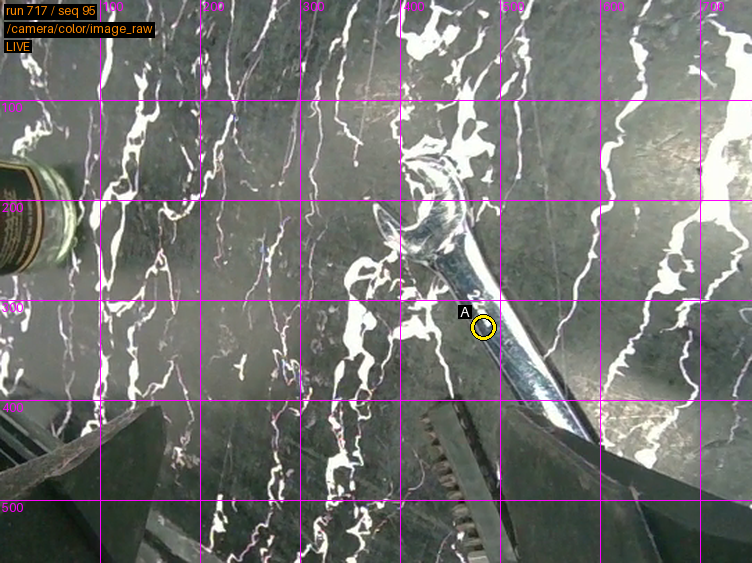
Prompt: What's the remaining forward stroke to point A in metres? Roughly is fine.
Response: About 0.09 m.

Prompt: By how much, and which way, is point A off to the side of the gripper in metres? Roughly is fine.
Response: 0.07 m to the right.

